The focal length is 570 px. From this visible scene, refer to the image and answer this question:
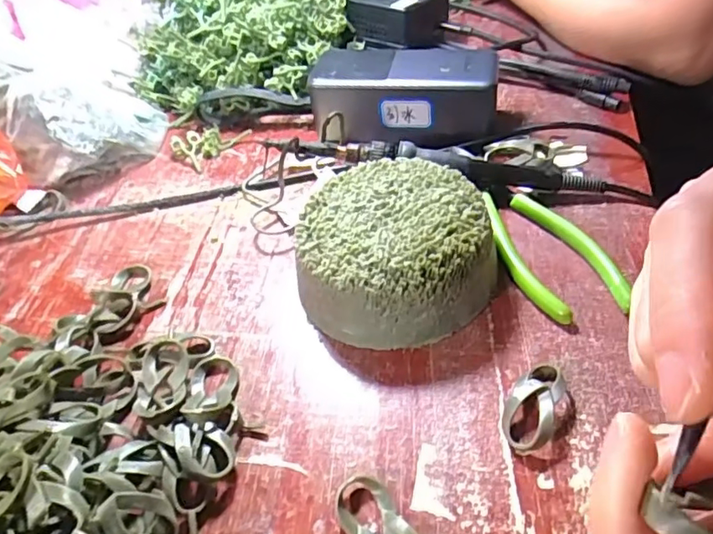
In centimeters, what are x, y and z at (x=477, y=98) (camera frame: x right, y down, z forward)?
(8.1, -11.2, 37.2)

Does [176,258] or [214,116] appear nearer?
[176,258]

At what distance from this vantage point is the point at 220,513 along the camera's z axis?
250 mm

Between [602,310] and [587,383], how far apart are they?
4.8cm

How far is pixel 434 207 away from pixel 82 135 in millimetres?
261

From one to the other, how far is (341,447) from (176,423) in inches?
2.97

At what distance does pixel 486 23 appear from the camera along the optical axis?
1.737ft

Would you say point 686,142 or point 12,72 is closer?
point 12,72

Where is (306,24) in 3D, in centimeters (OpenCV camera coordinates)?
(-3.9, -19.0, 44.5)

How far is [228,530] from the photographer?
0.799 feet

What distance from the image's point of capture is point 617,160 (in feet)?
1.23

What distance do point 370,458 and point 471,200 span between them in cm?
13.8

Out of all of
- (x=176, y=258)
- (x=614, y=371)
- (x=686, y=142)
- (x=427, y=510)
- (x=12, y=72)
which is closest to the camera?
(x=427, y=510)

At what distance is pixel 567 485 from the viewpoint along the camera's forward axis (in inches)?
9.24

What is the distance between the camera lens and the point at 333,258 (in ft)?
0.94

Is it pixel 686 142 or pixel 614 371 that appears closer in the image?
pixel 614 371

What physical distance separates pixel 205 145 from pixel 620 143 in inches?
11.62

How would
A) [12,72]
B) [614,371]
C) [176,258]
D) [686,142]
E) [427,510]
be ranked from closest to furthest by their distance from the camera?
1. [427,510]
2. [614,371]
3. [176,258]
4. [12,72]
5. [686,142]

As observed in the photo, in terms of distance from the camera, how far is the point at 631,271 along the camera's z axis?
1.014 feet

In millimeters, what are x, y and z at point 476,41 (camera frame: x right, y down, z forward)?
(101, -190, 470)

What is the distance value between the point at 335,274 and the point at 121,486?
0.408 ft

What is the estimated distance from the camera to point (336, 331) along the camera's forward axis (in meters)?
0.30

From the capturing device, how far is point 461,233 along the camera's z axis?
28.2 centimetres
